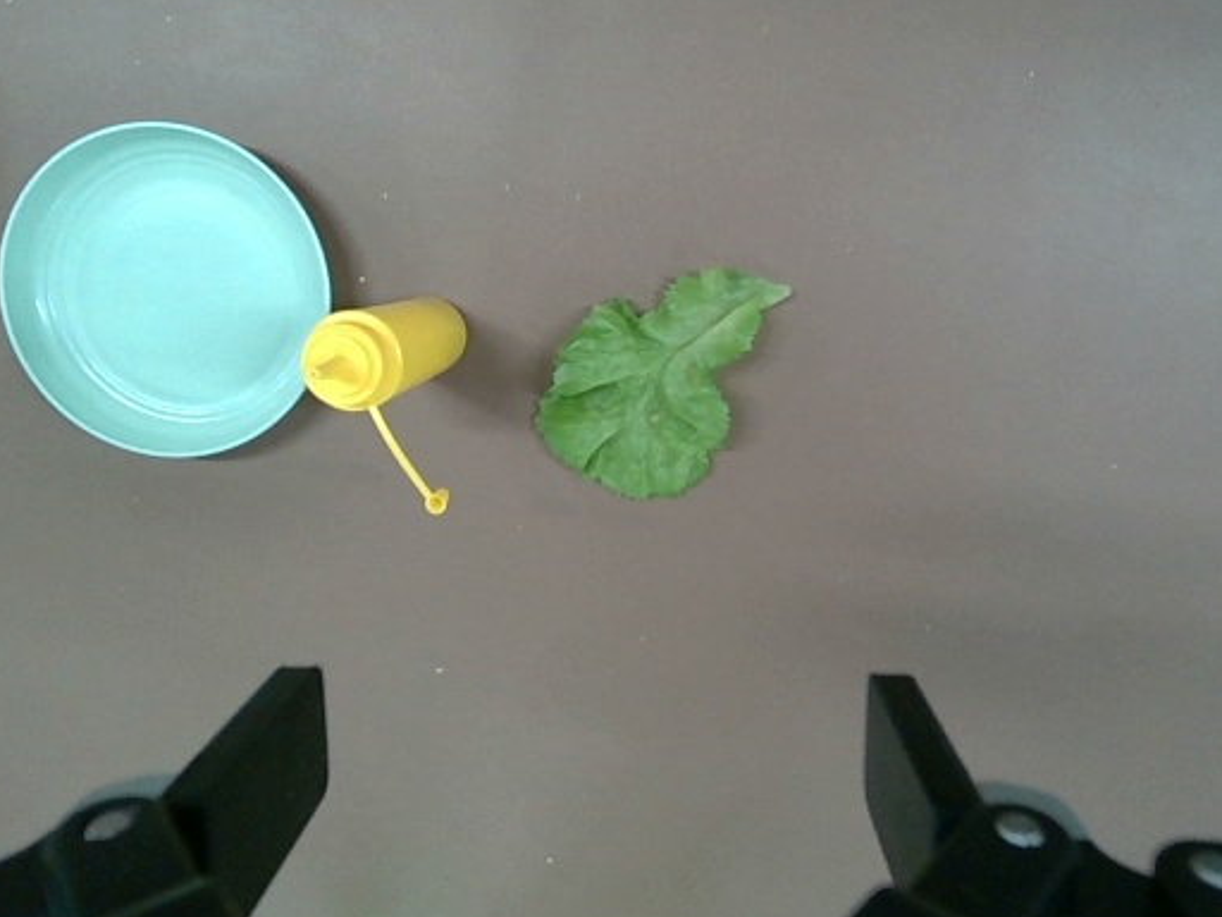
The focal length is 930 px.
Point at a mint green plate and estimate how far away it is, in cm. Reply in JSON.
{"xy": [163, 275], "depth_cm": 56.0}
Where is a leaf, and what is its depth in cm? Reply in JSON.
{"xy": [636, 411], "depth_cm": 56.0}
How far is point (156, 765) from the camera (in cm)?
61.2
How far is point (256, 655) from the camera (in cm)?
60.0
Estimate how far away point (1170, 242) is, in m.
0.550
